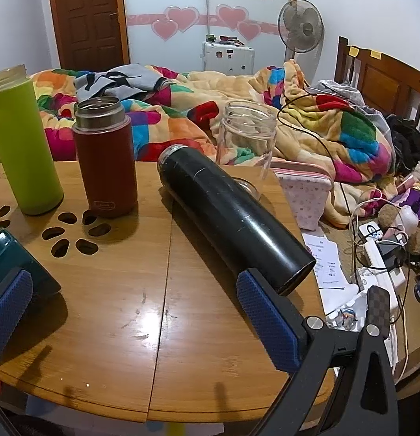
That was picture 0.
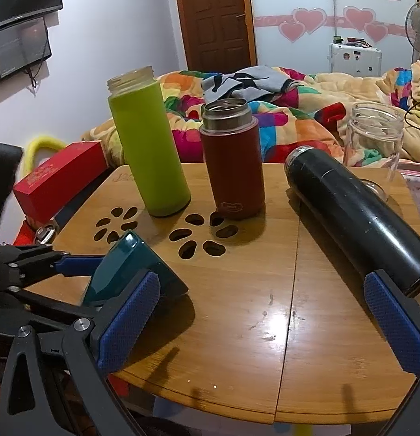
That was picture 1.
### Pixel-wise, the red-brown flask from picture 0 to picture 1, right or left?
right

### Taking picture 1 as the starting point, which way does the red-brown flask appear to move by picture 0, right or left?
left

